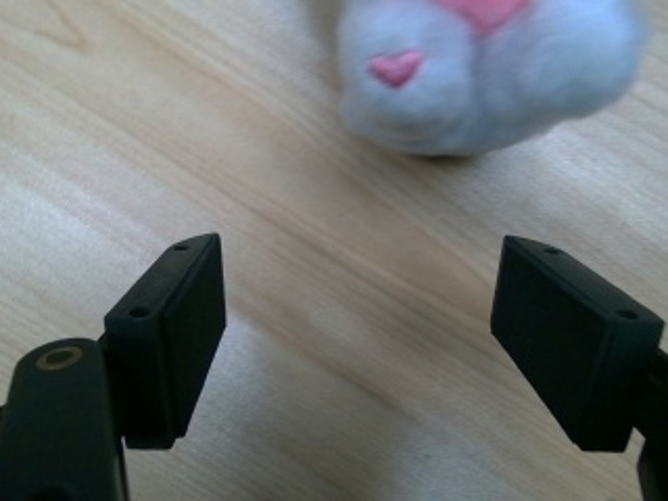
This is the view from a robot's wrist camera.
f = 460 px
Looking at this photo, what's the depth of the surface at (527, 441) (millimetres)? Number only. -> 127
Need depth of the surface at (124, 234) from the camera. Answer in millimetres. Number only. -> 124
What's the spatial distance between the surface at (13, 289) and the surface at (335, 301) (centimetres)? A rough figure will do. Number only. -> 9
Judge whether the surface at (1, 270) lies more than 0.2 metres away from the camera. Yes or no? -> No
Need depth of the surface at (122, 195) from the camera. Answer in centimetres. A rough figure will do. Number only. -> 12
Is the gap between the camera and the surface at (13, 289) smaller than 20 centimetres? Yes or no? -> Yes
